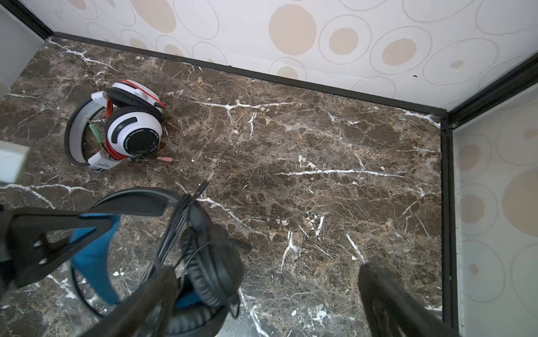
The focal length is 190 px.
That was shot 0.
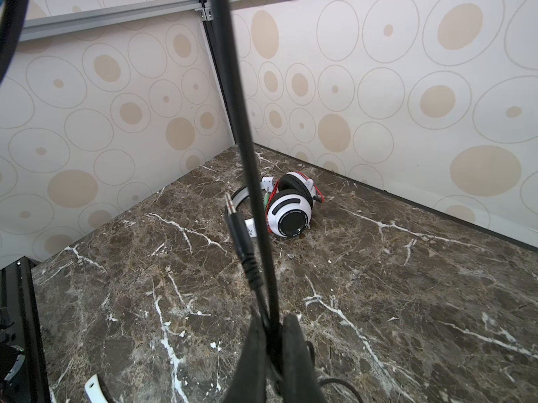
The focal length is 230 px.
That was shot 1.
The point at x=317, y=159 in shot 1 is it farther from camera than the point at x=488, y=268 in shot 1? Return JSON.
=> {"result": true}
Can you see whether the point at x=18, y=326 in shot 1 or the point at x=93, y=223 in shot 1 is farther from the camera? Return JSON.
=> {"result": "point at x=93, y=223 in shot 1"}
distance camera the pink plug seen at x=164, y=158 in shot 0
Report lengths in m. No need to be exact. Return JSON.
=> {"result_m": 0.43}
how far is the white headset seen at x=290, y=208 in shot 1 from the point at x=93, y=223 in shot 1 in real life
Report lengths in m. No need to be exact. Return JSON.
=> {"result_m": 0.63}
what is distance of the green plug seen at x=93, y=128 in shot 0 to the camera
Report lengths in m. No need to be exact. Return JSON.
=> {"result_m": 0.35}
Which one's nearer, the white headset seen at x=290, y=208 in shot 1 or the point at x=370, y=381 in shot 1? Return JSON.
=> {"result": "point at x=370, y=381 in shot 1"}
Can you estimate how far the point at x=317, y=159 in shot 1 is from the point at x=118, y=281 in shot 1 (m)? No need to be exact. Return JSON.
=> {"result_m": 0.60}
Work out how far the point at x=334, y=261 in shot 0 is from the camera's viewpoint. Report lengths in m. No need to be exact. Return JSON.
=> {"result_m": 0.36}
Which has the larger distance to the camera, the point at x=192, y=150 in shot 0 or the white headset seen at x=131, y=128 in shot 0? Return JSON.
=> {"result": "point at x=192, y=150 in shot 0"}
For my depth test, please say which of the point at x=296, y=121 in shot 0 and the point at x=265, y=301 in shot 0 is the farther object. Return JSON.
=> {"result": "point at x=296, y=121 in shot 0"}
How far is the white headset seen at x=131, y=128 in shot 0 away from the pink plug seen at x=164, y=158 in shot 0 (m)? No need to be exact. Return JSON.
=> {"result_m": 0.09}
